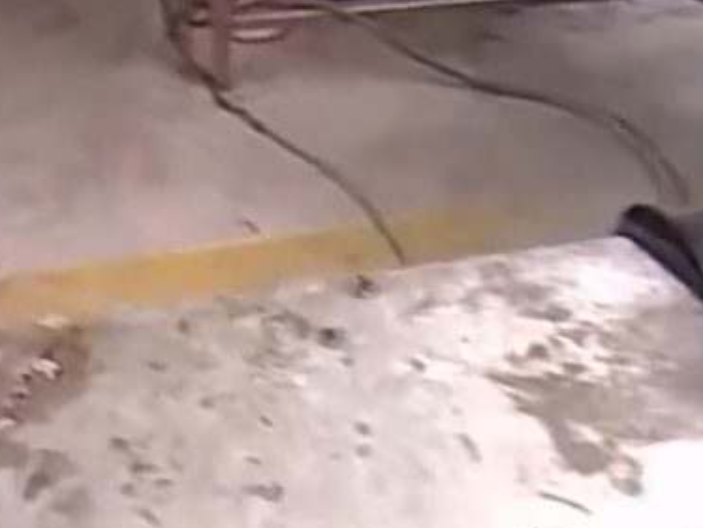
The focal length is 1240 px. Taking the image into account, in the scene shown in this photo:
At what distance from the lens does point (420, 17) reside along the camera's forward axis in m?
1.824

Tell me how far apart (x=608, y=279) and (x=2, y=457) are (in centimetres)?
27.3

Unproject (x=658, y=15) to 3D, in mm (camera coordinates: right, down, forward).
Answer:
(488, -394, 1938)

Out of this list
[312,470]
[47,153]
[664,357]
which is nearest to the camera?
[312,470]

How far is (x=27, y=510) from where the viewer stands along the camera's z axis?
0.471 m

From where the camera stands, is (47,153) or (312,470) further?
(47,153)

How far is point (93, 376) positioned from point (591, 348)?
212mm

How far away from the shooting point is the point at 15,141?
185.9 cm

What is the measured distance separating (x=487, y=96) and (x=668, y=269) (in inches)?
51.57

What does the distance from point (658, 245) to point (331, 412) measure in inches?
7.13

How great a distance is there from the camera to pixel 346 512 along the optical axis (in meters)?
0.468

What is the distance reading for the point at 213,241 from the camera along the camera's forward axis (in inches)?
66.04

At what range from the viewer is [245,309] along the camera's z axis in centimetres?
54.6

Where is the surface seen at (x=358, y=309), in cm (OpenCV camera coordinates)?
(0.3, 2.0, 54.8)

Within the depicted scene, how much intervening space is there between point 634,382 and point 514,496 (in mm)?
83

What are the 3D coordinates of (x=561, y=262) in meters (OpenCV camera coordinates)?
(0.099, -0.001, 0.577)

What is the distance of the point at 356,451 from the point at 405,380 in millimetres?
45

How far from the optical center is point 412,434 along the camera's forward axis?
49.8 cm

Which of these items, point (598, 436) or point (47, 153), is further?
point (47, 153)

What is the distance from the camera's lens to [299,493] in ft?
1.553

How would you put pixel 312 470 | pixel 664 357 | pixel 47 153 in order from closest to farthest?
pixel 312 470 → pixel 664 357 → pixel 47 153

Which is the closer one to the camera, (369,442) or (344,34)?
(369,442)

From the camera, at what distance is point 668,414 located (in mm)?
510
